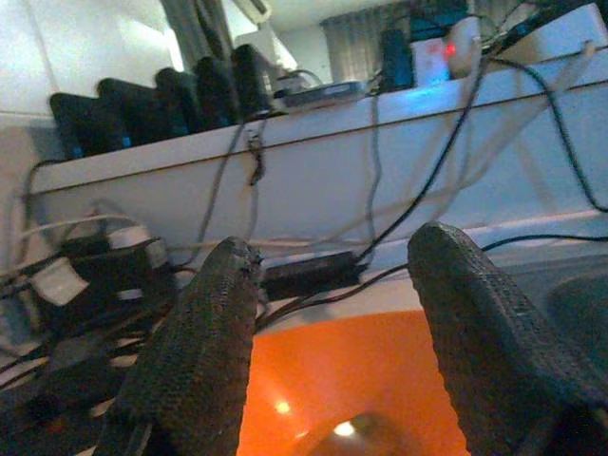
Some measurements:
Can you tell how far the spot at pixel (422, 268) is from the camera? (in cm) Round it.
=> The spot at pixel (422, 268) sits about 10 centimetres away.
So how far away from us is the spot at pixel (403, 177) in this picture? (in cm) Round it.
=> Roughly 52 centimetres.
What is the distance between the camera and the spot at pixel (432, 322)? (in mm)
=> 88 millimetres.
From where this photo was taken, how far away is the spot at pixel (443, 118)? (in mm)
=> I'd estimate 487 millimetres.
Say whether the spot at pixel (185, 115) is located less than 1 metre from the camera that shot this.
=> yes
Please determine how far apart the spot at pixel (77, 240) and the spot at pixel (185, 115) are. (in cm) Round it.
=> It's about 24 centimetres.
